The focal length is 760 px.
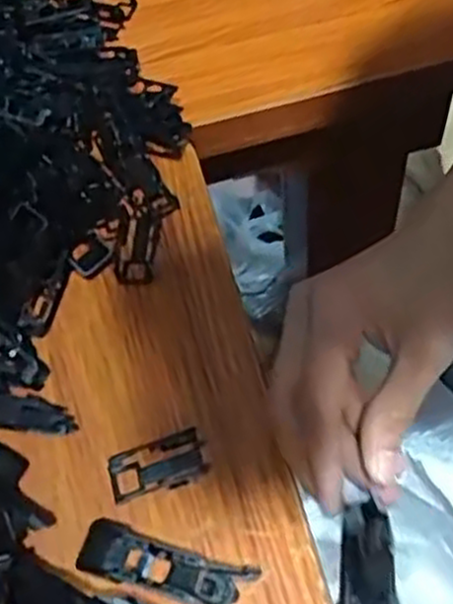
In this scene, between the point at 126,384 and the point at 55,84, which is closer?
the point at 126,384

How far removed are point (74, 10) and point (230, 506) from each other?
0.959 feet

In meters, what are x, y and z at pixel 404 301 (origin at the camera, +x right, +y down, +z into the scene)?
(0.069, -0.001, 0.294)

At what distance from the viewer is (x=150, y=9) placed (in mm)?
460

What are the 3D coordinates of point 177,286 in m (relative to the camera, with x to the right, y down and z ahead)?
(-0.023, -0.008, 0.375)

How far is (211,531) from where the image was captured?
32.6 centimetres

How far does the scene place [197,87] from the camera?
1.410 feet

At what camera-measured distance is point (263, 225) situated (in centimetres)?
98.1

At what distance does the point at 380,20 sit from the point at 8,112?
22.6cm

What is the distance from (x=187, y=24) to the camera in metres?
0.453

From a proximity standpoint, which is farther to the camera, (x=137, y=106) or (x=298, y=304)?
(x=137, y=106)

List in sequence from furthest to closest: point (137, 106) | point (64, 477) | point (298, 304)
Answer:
1. point (137, 106)
2. point (64, 477)
3. point (298, 304)

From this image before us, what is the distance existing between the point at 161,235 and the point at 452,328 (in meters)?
0.156

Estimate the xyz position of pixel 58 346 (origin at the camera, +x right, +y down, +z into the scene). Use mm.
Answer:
(-76, 19, 364)

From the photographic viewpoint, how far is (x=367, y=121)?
1.527 ft

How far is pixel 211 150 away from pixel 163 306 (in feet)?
0.375

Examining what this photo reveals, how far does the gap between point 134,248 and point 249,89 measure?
0.386 ft

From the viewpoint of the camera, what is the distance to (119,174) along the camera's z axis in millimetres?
392

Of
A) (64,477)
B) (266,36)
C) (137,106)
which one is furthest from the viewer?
(266,36)

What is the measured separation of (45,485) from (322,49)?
0.278m

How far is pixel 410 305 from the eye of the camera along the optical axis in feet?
0.962

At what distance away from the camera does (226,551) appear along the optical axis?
1.059 ft

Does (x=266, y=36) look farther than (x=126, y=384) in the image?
Yes
